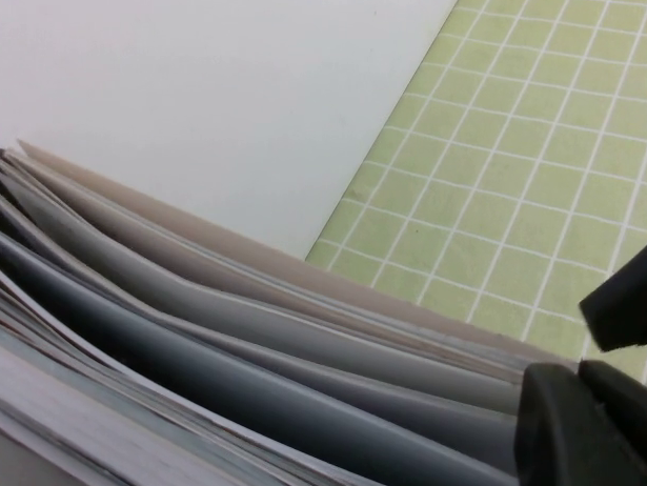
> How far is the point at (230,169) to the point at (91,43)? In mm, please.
119
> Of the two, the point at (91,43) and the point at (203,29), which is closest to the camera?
point at (91,43)
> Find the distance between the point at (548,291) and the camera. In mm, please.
427
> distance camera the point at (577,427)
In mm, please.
89
